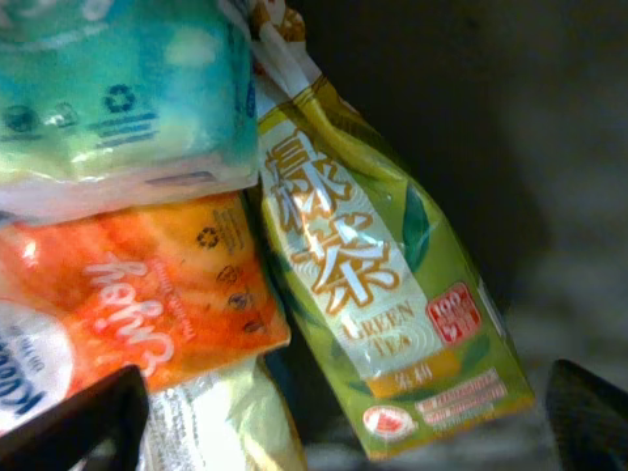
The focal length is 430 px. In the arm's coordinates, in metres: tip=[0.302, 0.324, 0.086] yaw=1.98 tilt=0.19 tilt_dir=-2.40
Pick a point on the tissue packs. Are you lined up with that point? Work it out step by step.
Tissue packs: at (101, 308)
Going straight down, the gripper lands at: (353, 337)
Error right in the image ~ -0.069 m
Error up in the image ~ 0.007 m
Image right, in the arm's axes = (cos(yaw), sin(yaw)) = (cos(1.98), sin(1.98)) = (-0.398, 0.917)
Image up, in the arm's axes = (-sin(yaw), cos(yaw)) = (-0.917, -0.398)
Move = error right * image right + error up * image up = -0.069 * (-0.398, 0.917) + 0.007 * (-0.917, -0.398) = (0.021, -0.066) m
New position = tip + move = (0.302, 0.324) + (0.021, -0.066) = (0.323, 0.258) m
Length of the move = sqrt(0.021**2 + (-0.066)**2) = 0.069 m
Lined up (within 0.02 m)? 0.069 >= 0.02, so no
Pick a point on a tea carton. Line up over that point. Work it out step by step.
Tea carton: at (381, 301)
Going straight down, the gripper lands at: (353, 337)
Error right in the image ~ 0.008 m
Error up in the image ~ 0.011 m
Image right, in the arm's axes = (cos(yaw), sin(yaw)) = (cos(1.98), sin(1.98)) = (-0.398, 0.917)
Image up, in the arm's axes = (-sin(yaw), cos(yaw)) = (-0.917, -0.398)
Move = error right * image right + error up * image up = 0.008 * (-0.398, 0.917) + 0.011 * (-0.917, -0.398) = (-0.013, 0.003) m
New position = tip + move = (0.302, 0.324) + (-0.013, 0.003) = (0.289, 0.327) m
Length of the move = sqrt((-0.013)**2 + 0.003**2) = 0.013 m
Lined up already (within 0.02 m)? 0.013 < 0.02, so yes
